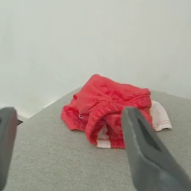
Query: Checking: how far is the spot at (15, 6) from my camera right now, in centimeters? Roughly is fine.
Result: 88 centimeters
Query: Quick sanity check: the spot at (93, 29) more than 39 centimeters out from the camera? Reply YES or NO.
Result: YES
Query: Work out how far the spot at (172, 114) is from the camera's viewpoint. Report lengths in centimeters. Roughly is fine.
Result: 49 centimeters
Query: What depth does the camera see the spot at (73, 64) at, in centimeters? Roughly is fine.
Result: 86 centimeters
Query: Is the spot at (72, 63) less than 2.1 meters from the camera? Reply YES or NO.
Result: YES
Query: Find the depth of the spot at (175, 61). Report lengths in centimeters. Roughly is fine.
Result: 71 centimeters
